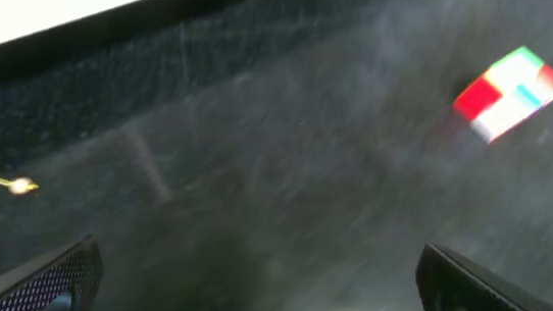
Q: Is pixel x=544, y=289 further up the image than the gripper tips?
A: No
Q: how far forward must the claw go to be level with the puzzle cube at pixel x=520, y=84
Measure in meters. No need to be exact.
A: Approximately 0.22 m
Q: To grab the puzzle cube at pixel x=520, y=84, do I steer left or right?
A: Right
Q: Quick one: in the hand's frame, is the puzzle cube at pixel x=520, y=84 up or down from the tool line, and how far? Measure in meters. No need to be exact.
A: Down 0.02 m
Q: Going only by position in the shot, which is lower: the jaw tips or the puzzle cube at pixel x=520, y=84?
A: The jaw tips
